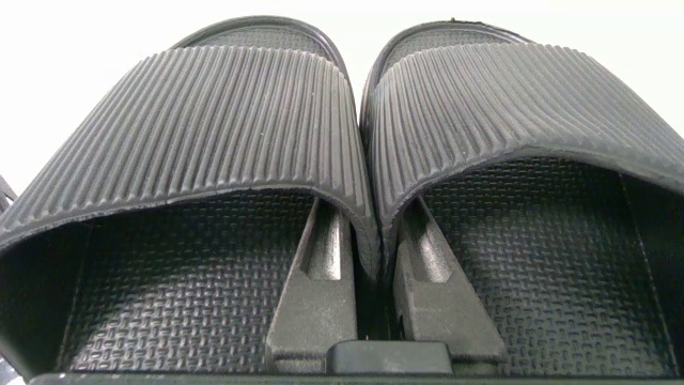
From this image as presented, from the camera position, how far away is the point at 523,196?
0.117 meters

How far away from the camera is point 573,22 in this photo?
1.099 feet

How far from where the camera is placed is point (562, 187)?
0.381 feet

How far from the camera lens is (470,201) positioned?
0.357ft

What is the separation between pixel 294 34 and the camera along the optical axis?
16.9 centimetres

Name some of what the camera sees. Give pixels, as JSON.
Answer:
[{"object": "black slippers", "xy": [214, 127]}]

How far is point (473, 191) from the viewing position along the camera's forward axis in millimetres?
110
